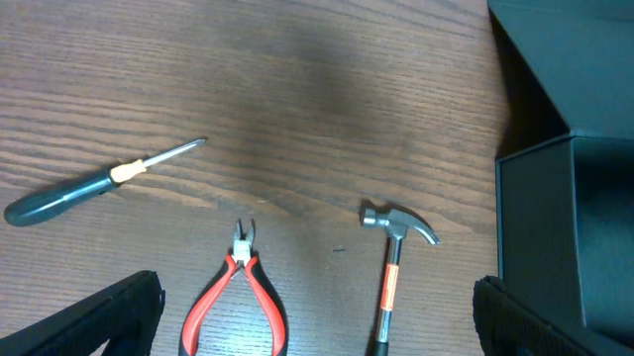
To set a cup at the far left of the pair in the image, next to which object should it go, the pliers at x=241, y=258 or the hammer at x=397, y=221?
the pliers
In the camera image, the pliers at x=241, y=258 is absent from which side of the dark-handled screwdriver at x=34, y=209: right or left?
left
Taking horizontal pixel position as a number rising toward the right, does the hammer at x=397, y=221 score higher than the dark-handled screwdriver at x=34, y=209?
yes
